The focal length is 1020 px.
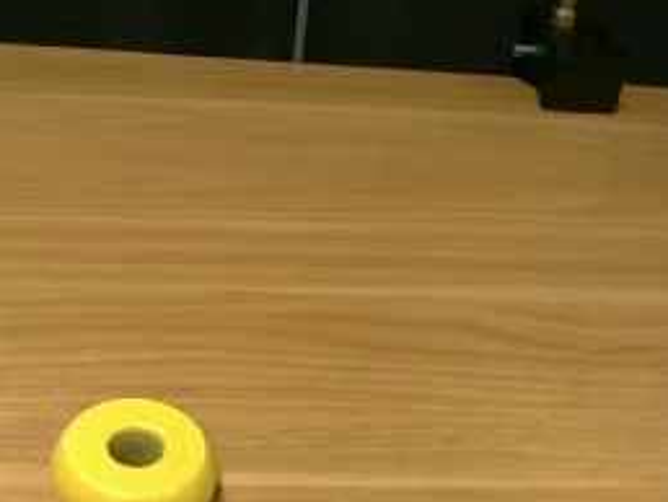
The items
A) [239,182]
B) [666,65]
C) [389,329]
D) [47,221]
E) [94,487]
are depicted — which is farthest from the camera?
[666,65]

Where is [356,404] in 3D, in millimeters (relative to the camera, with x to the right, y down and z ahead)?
(7, 54, 353)

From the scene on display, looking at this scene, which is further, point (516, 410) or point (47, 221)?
point (47, 221)

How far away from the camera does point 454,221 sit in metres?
0.479

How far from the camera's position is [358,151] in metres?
0.528

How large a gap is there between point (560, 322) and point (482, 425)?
8.1cm

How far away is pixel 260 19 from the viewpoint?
674mm

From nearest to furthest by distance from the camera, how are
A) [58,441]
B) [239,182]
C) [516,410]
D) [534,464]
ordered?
[58,441]
[534,464]
[516,410]
[239,182]

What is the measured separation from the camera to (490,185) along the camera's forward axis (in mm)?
517

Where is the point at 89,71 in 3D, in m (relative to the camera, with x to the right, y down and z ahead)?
(-0.138, -0.101, 0.565)

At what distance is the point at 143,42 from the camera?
66.7cm

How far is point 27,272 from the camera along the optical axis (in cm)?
39.0

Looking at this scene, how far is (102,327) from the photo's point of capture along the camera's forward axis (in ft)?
1.207

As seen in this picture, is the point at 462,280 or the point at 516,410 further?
the point at 462,280

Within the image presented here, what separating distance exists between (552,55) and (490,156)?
103 millimetres

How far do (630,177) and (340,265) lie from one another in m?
0.195

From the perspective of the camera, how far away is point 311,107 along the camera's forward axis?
1.855 ft

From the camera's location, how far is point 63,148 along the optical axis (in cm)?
48.3

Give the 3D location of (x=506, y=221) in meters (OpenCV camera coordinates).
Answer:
(0.079, -0.013, 0.487)

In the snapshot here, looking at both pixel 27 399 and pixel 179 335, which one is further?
pixel 179 335

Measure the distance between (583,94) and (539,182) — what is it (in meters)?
0.109

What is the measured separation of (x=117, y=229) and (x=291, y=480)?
0.159 meters

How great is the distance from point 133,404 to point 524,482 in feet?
0.423
